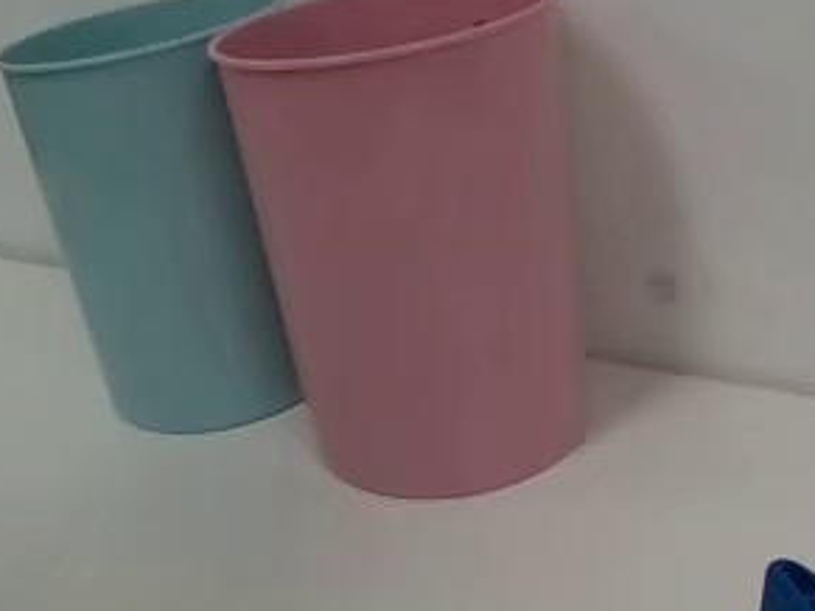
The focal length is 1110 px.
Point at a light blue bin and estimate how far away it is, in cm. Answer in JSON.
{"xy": [161, 217], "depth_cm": 57.3}
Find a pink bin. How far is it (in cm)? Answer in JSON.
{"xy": [424, 231], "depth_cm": 47.2}
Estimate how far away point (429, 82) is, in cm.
44.3
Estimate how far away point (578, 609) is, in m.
0.450
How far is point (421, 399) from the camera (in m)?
0.514
